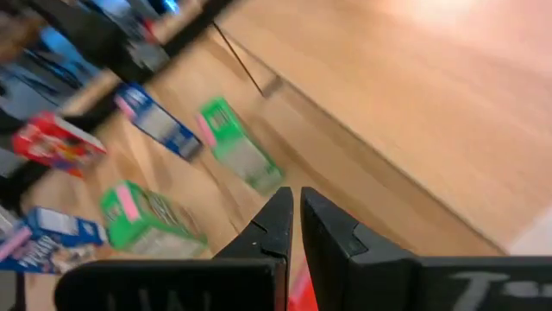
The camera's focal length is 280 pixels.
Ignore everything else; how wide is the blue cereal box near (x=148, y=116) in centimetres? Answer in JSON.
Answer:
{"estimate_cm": 4.1}
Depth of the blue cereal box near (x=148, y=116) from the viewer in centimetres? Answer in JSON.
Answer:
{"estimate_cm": 37.1}
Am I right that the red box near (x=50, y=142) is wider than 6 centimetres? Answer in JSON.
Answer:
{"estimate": true}
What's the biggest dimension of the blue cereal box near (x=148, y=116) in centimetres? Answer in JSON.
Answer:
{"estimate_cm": 13.9}
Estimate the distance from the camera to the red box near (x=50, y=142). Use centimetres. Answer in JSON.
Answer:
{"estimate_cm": 48.2}
